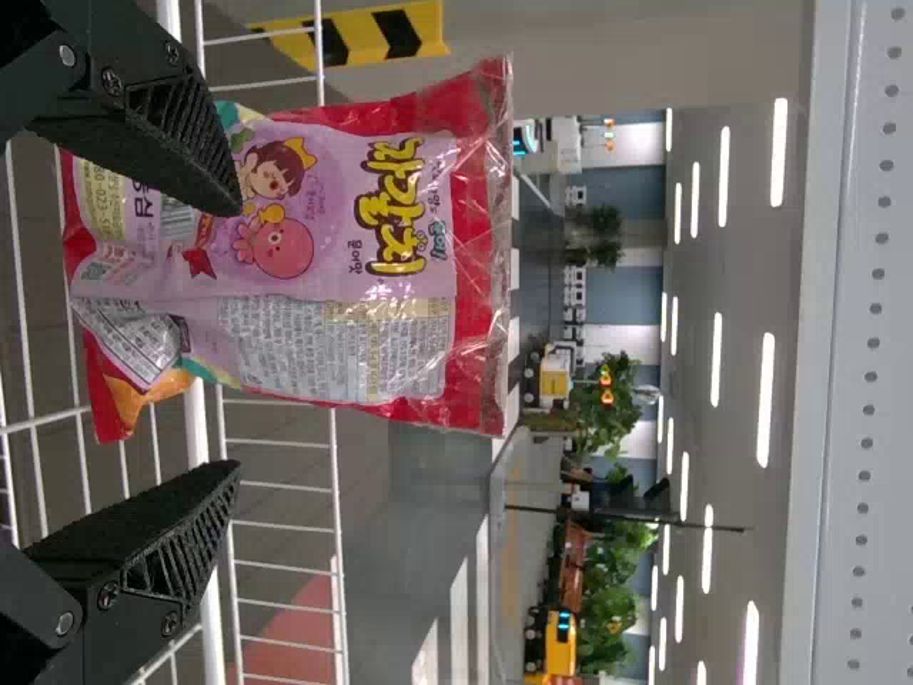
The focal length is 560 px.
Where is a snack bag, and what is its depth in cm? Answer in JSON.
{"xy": [353, 291], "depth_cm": 24.4}
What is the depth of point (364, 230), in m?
0.240
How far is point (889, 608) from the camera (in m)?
0.270
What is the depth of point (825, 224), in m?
0.257
